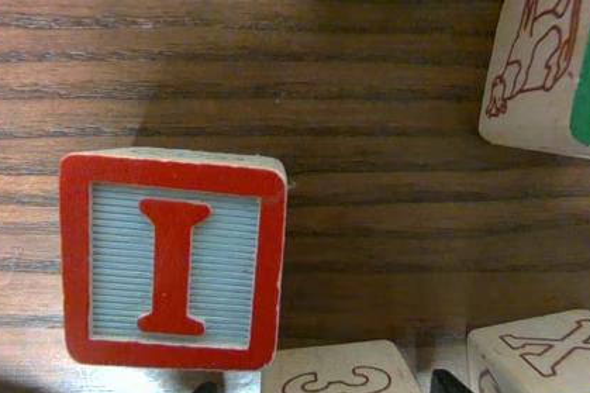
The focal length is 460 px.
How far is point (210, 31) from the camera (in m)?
0.085
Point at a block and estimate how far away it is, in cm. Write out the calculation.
Position in the image: (172, 211)
Opposite edges: (62, 252), (280, 264)
Span in the image = √((280 - 62)² + (264 - 252)²) = 218 px
Actual span ≈ 3.0 cm
Distance = focal length · actual span / span in the image = 460 · 3.0 / 218 = 6.3 cm
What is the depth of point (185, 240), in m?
0.063
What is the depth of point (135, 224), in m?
0.062
